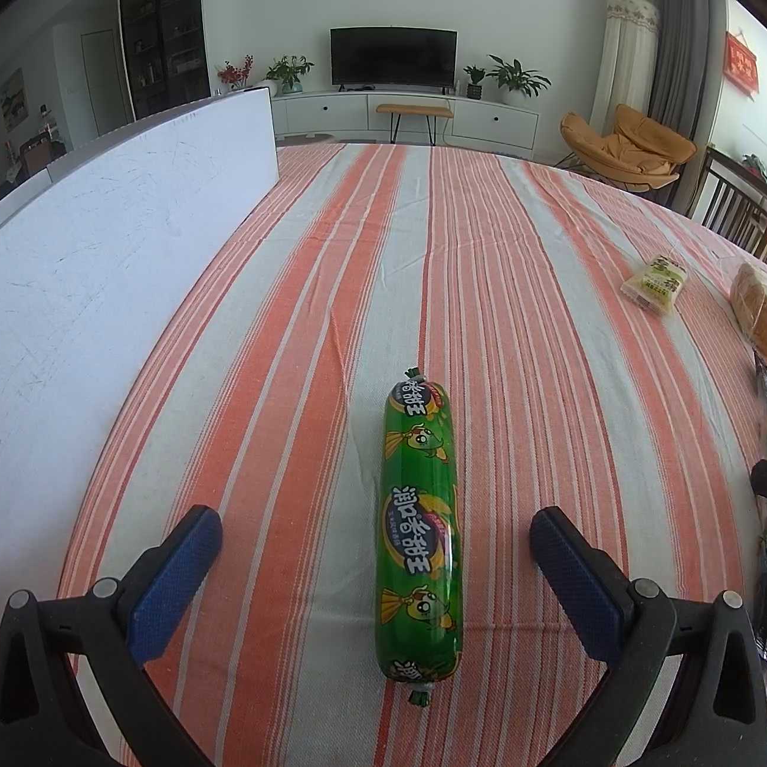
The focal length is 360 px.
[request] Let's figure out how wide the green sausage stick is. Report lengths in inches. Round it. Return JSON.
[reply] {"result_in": 1}
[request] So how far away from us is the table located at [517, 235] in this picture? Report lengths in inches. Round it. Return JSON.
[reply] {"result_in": 9}
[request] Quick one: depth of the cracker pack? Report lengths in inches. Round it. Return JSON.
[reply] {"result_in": 7}
